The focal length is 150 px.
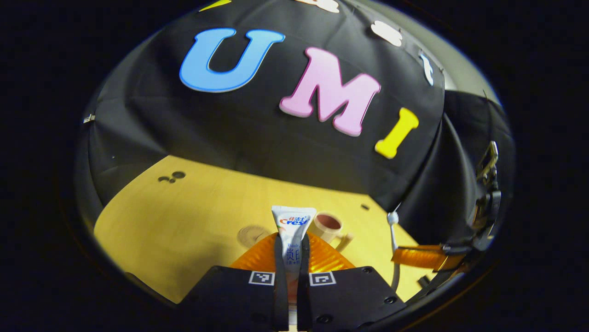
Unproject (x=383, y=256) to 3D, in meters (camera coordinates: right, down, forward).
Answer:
(0.318, 0.354, 0.365)

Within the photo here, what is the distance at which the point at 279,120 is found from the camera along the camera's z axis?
1.567 feet

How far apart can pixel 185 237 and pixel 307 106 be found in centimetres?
55.3

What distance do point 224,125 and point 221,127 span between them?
0.048ft

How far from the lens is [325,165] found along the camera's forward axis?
63.8cm

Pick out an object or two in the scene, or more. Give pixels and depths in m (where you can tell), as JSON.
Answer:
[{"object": "beige cup", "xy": [326, 227]}, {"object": "white toothpaste tube", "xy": [293, 227], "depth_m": 0.122}, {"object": "toothbrush", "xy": [393, 230]}]

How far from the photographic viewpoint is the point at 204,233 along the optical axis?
0.265m

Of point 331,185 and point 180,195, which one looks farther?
point 331,185

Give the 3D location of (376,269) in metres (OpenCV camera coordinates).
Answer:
(0.255, 0.352, 0.295)

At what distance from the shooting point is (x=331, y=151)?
0.594 meters

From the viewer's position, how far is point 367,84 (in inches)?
17.40

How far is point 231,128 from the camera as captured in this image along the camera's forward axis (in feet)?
1.531

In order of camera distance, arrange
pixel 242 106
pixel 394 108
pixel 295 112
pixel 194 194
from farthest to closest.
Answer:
pixel 394 108 → pixel 295 112 → pixel 242 106 → pixel 194 194

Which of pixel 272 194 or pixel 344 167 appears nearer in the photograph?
pixel 272 194

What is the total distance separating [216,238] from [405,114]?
0.920 meters

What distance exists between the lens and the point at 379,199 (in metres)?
0.871

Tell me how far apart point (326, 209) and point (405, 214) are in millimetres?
745

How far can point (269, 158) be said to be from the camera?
22.80 inches
